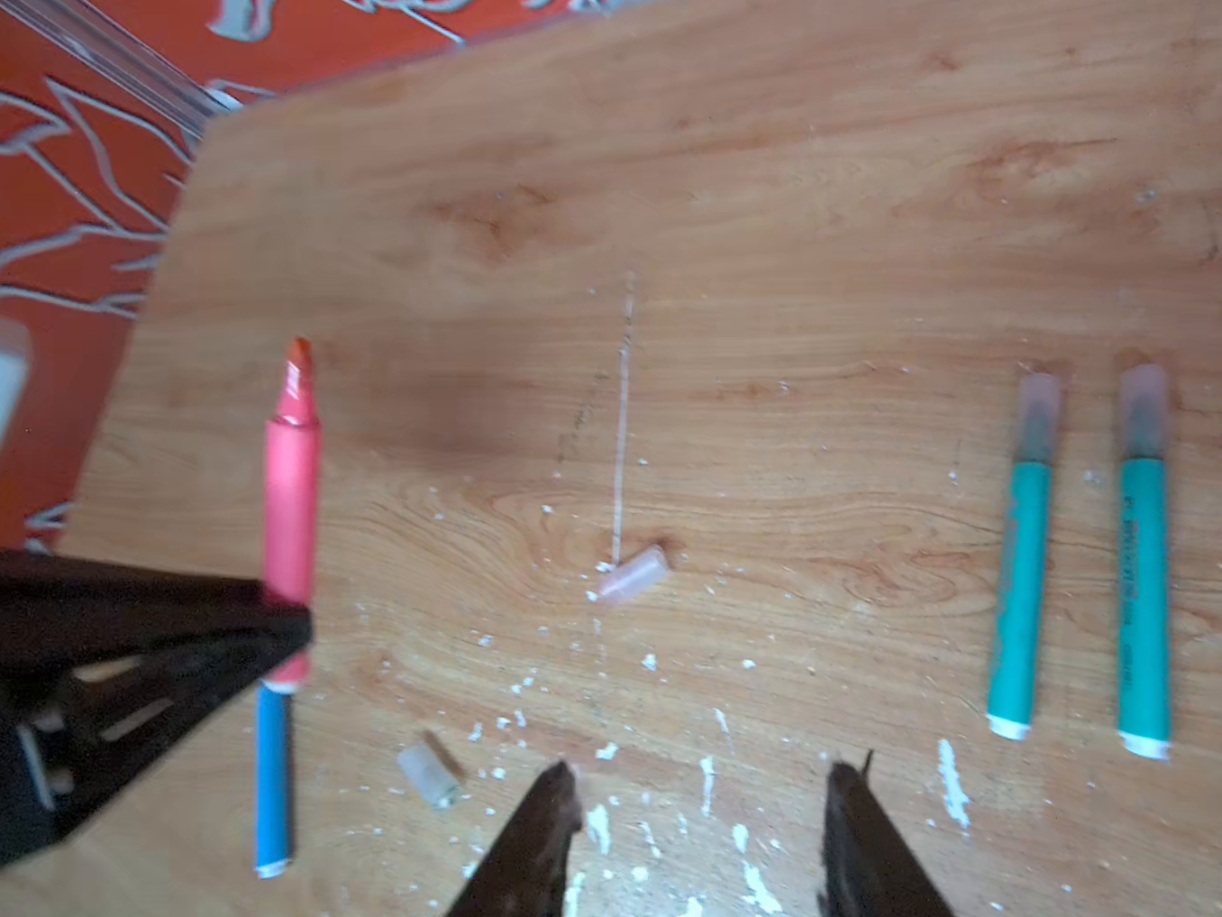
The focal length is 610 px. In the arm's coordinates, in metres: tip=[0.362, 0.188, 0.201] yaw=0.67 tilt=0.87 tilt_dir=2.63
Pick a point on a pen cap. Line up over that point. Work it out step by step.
Pen cap: at (1145, 380)
Going straight down, the gripper lands at: (869, 713)
Error right in the picture ≈ 0.120 m
Error up in the picture ≈ 0.118 m
Picture right, in the arm's axes = (cos(yaw), sin(yaw)) = (cos(0.67), sin(0.67)) = (0.784, 0.621)
Picture up, in the arm's axes = (-sin(yaw), cos(yaw)) = (-0.621, 0.784)
Move = error right · picture right + error up · picture up = 0.120 · (0.784, 0.621) + 0.118 · (-0.621, 0.784) = (0.021, 0.167) m
Target = tip + move = (0.362, 0.188) + (0.021, 0.167) = (0.383, 0.355) m
Distance to move = √(0.021² + 0.167²) = 0.168 m
Lined up already (within 0.02 m)? 0.168 ≥ 0.02, so no
